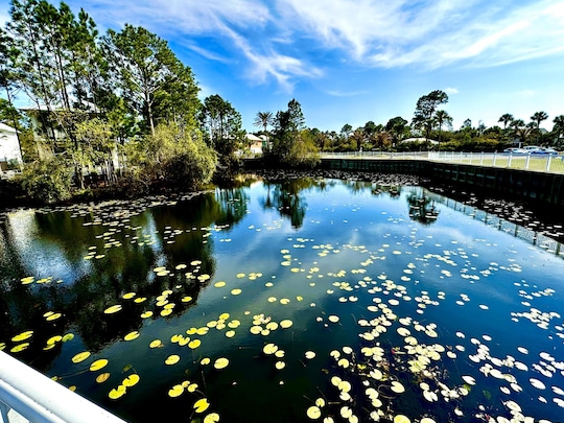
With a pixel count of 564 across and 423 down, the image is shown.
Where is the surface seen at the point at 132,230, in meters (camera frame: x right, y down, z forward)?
(-5.04, 0.63, 9.80)

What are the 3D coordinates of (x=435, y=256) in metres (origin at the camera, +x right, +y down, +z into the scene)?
(3.86, 1.13, 6.69)

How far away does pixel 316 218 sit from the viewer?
10950 mm

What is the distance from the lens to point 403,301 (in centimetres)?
483

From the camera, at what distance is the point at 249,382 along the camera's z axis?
11.2 feet

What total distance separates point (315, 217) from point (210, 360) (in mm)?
7914

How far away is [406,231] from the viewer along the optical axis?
29.0 ft

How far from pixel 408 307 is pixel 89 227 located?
35.4ft

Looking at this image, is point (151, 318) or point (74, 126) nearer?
point (151, 318)

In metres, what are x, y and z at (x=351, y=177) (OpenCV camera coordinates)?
(7.04, -3.45, 27.18)

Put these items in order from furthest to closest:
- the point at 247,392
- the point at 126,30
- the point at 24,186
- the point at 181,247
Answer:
the point at 126,30, the point at 24,186, the point at 181,247, the point at 247,392

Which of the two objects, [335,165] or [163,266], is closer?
[163,266]

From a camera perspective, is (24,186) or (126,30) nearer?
(24,186)

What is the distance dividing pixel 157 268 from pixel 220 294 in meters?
2.05

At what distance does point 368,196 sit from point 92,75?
2044 centimetres

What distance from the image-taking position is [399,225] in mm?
9613

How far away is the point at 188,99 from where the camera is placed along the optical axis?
30567mm

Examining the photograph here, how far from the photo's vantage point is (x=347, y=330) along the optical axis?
165 inches

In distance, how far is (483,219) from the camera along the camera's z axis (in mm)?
9968

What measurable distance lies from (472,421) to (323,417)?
5.01ft

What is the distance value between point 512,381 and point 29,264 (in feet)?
32.1

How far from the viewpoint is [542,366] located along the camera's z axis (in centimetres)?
332

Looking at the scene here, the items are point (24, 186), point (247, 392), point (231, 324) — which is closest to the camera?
point (247, 392)
